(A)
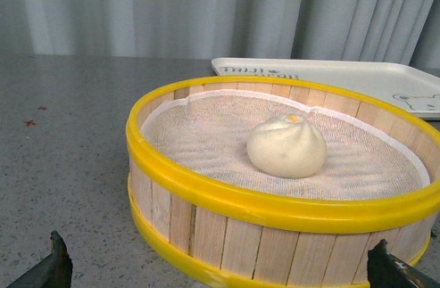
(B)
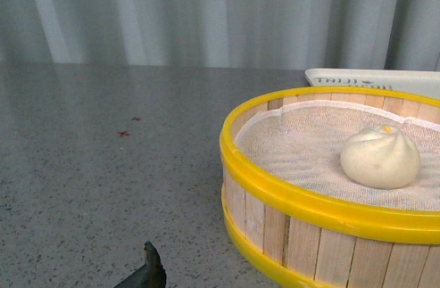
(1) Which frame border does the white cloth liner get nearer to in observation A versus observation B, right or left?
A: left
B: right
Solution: A
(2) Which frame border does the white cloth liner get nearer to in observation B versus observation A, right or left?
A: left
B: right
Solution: B
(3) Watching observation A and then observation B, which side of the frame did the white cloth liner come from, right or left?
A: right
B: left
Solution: B
